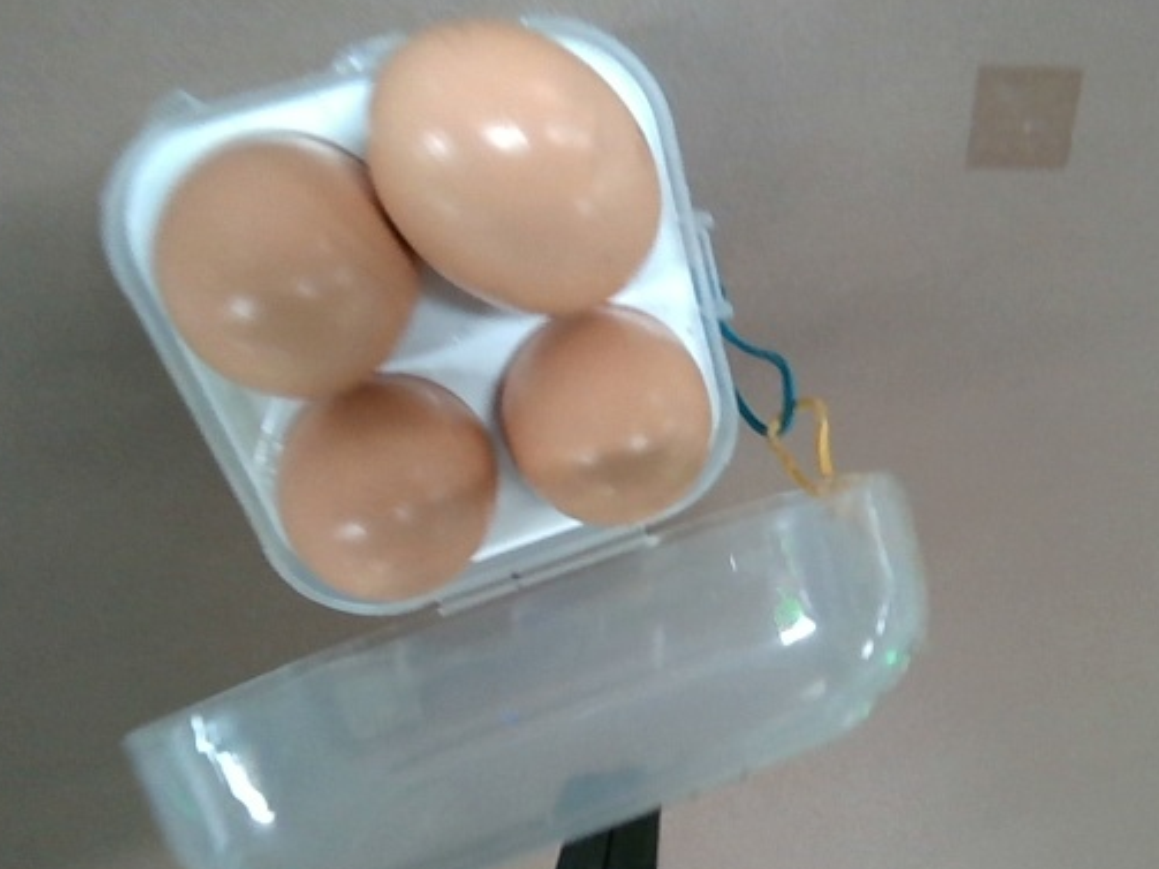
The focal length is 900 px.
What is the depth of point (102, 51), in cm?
16.7
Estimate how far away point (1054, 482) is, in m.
0.273
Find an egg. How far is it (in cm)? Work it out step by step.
Location: (510, 157)
Edge pixels: (397, 51), (625, 280)
Apparent span = √((625 - 397)² + (280 - 51)²) = 323 px
Real span ≈ 5.1 cm
Depth = focal length · real span / apparent span = 900 · 5.1 / 323 = 14.2 cm
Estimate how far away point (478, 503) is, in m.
0.169
